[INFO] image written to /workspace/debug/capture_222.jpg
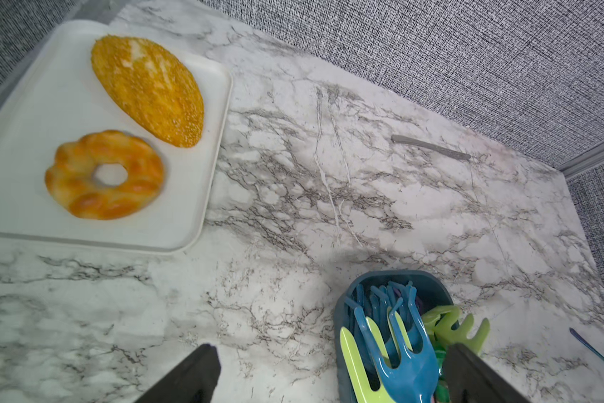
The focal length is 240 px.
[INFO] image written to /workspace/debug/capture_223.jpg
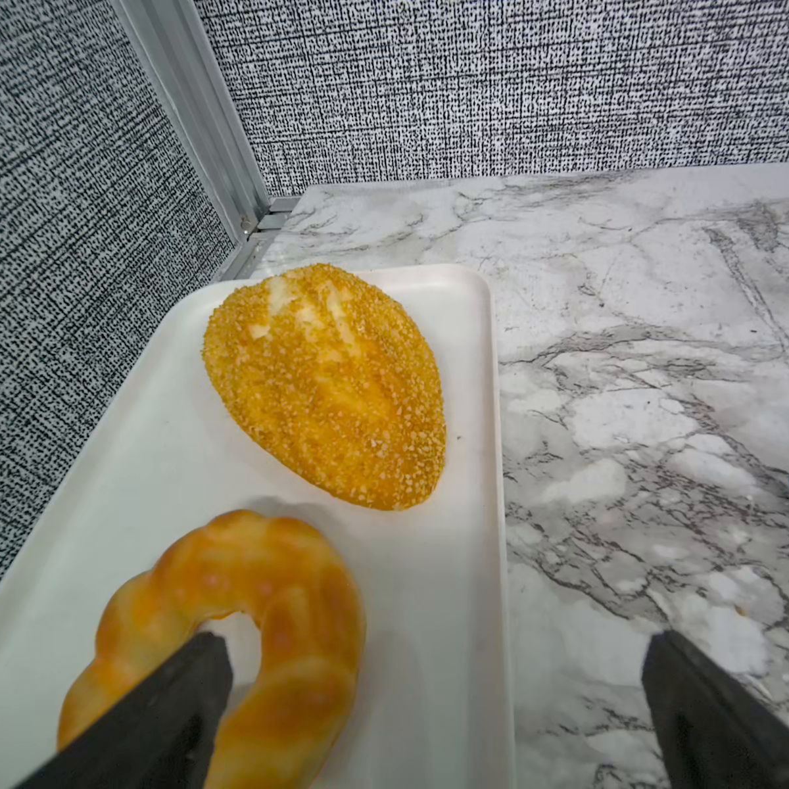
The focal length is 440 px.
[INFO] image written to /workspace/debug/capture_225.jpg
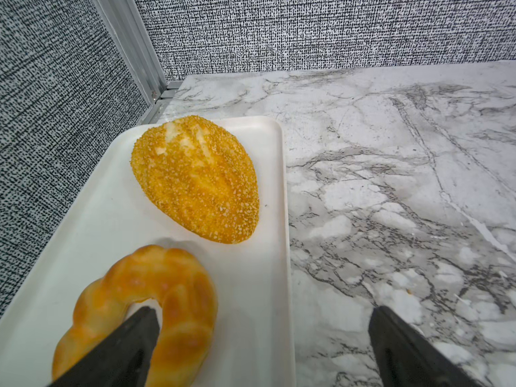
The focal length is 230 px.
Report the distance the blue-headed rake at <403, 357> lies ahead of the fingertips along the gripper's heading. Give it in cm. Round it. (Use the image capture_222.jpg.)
8
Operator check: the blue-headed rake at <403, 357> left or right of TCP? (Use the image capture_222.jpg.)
right
